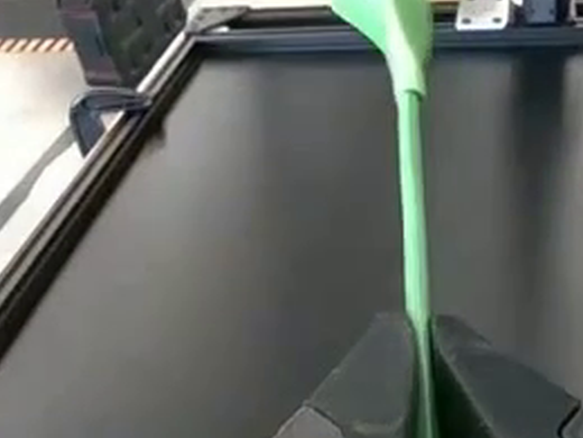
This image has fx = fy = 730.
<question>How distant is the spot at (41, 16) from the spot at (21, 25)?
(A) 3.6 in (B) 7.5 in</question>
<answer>A</answer>
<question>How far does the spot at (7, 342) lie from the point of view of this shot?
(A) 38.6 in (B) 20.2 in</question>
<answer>B</answer>
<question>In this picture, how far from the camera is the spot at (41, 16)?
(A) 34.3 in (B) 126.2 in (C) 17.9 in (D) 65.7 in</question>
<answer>B</answer>
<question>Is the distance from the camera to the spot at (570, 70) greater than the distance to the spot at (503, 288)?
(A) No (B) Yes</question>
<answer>B</answer>
